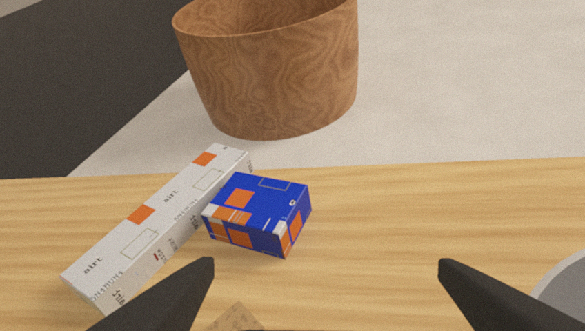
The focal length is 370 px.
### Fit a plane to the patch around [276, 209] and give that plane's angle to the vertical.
90 degrees.

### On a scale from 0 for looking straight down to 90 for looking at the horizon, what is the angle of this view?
51 degrees.

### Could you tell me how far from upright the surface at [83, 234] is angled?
90 degrees.

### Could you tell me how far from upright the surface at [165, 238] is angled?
1 degree.

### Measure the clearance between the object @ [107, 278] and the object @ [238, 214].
1.0 cm.

